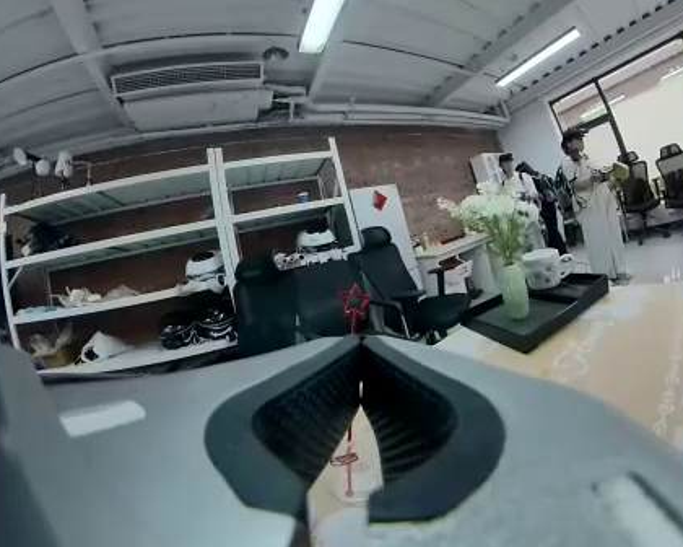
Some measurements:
**Question:** Compare the depth of point (x=524, y=339) and point (x=506, y=85); which is closer to the camera? Reply in plain English.
**Answer:** Comparing point (x=524, y=339) and point (x=506, y=85), the smaller distance from the camera belongs to point (x=524, y=339).

**Question:** Compare the depth of point (x=379, y=240) and point (x=480, y=245); which is closer to the camera? Reply in plain English.
**Answer:** Comparing point (x=379, y=240) and point (x=480, y=245), the smaller distance from the camera belongs to point (x=379, y=240).

**Question:** Compare the depth of point (x=527, y=311) and point (x=148, y=181); which is closer to the camera? Reply in plain English.
**Answer:** Comparing point (x=527, y=311) and point (x=148, y=181), the smaller distance from the camera belongs to point (x=527, y=311).

**Question:** At what distance from the camera does point (x=433, y=292) appear? Reply in plain English.
**Answer:** As far as I can tell, point (x=433, y=292) is 2.41 m from the camera.

